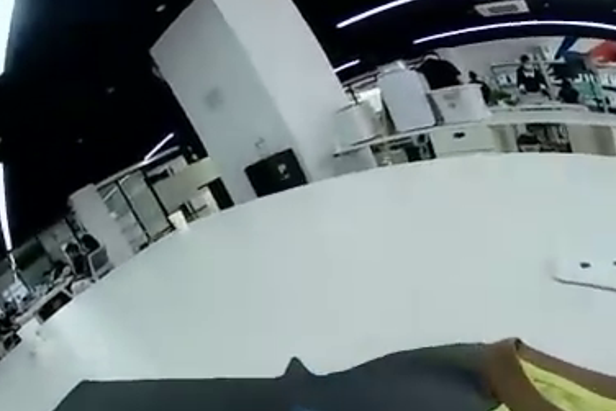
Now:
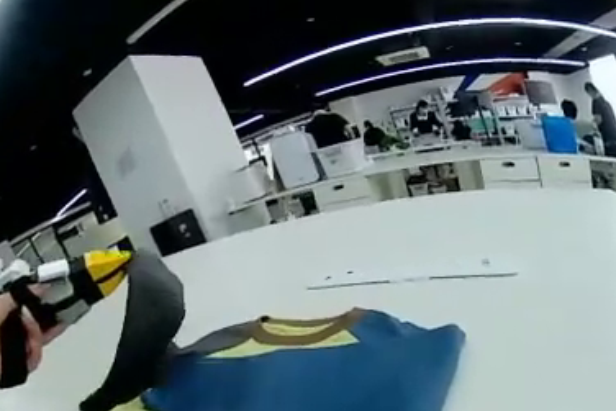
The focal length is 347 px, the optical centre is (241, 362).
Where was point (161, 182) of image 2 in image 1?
[255, 121]
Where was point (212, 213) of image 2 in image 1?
[314, 154]
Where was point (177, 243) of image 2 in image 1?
[275, 182]
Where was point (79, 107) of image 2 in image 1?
[156, 45]
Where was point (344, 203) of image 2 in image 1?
[467, 153]
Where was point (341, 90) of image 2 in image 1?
[440, 39]
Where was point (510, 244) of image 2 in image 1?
out of view
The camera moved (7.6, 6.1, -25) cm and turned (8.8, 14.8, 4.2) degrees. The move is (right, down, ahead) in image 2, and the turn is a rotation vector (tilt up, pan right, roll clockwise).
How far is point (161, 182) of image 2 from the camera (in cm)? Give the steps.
In image 1: (255, 121)
Lens distortion: too large to triangulate
Depth by eye ≈ 254.5 cm
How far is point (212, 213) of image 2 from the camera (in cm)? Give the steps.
In image 1: (314, 154)
Lens distortion: too large to triangulate
Depth by eye ≈ 264.4 cm
